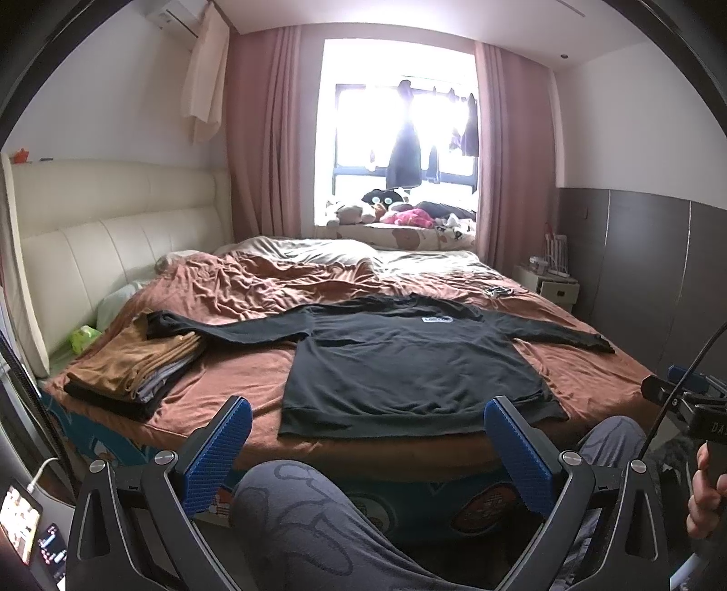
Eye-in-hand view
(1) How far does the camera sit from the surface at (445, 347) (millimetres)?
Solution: 667
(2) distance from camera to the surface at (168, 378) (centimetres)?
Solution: 43.6
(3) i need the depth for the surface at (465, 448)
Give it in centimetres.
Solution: 37.9
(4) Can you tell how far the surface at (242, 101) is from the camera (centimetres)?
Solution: 138.7
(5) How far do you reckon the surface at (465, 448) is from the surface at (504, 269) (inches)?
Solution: 74.2
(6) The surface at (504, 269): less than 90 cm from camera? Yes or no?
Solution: no
